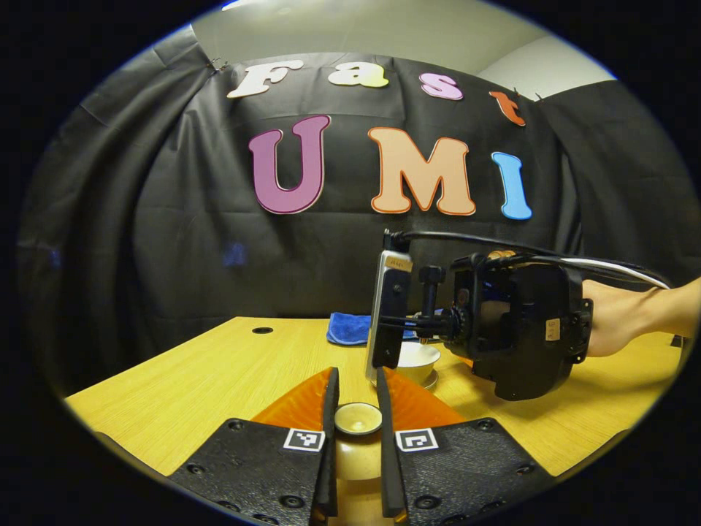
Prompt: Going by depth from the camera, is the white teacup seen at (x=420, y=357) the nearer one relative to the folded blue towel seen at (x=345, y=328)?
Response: Yes.

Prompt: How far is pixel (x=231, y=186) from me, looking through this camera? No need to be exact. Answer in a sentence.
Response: Pixel (x=231, y=186) lies at roughly 61 cm from the camera.

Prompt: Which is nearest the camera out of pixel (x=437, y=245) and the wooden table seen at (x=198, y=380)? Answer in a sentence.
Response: Of the two, pixel (x=437, y=245) and the wooden table seen at (x=198, y=380), the one nearest the camera is the wooden table seen at (x=198, y=380).

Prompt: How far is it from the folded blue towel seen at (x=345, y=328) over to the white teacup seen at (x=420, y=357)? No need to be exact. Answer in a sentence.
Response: A straight line from the folded blue towel seen at (x=345, y=328) to the white teacup seen at (x=420, y=357) would be 22 cm long.

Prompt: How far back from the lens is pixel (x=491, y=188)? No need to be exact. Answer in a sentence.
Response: The depth of pixel (x=491, y=188) is 63 cm.

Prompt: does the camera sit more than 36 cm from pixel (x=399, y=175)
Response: Yes.

